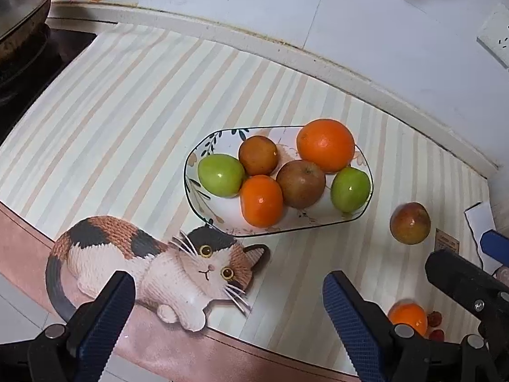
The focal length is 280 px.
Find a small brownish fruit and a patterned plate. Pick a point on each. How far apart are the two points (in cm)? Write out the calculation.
Small brownish fruit: at (302, 181), depth ≈ 32.7 cm
Patterned plate: at (221, 213), depth ≈ 35.9 cm
Offset in the image plane ≈ 10.6 cm
Depth offset = 35.9 − 32.7 = 3.2 cm
Distance = √(offset in the image plane² + depth offset²) = √(10.6² + 3.2²) = 11.1 cm
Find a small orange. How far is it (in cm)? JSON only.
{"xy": [325, 141], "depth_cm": 34.3}
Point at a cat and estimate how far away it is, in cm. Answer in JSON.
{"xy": [203, 266], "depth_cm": 34.0}
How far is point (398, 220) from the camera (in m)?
0.360
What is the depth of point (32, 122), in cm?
40.4
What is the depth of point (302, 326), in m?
0.320
